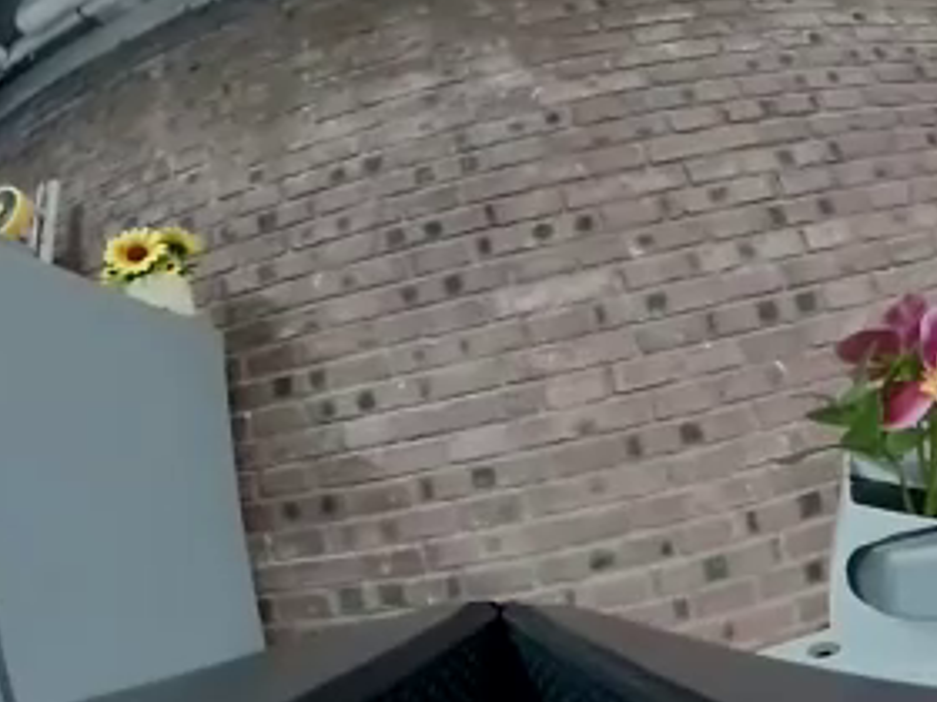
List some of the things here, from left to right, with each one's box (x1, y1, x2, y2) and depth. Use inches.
- yellow sunflower plant: [100, 227, 204, 287], 28.0 in
- white flower pot: [124, 274, 197, 314], 29.4 in

